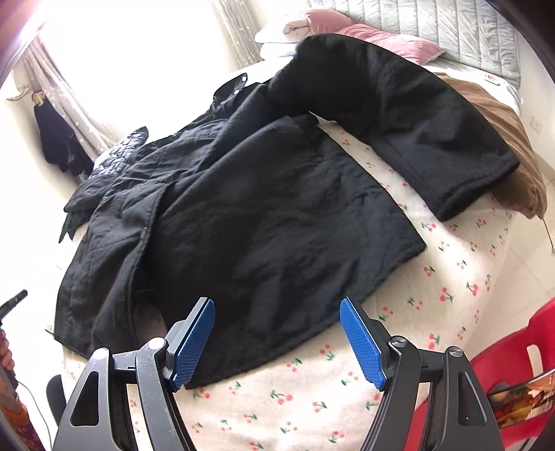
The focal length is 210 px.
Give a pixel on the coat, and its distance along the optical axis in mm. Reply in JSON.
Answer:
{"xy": [264, 215], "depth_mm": 215}

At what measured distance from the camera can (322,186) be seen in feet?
0.681

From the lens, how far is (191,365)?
0.237 ft

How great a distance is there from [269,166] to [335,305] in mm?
172

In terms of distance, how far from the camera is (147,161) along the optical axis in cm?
37.4

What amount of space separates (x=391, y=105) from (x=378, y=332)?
28.9 cm

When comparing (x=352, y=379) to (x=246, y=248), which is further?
(x=246, y=248)

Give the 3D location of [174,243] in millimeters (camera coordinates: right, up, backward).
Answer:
(-102, -1, -193)

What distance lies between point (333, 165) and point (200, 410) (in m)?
0.274

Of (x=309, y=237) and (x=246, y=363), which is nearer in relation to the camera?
(x=246, y=363)

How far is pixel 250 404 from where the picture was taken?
0.432 ft

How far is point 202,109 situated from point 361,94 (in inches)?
25.32

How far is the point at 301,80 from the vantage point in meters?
0.266

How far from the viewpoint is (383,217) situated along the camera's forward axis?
16.5cm

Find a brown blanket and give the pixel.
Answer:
[523,168]

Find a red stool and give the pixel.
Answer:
(513,374)

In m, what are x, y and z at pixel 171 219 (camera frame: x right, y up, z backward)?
(-0.112, 0.023, -0.204)

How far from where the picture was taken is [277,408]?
4.98 inches

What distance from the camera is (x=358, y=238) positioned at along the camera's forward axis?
16.4cm

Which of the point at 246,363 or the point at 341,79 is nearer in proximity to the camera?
the point at 246,363
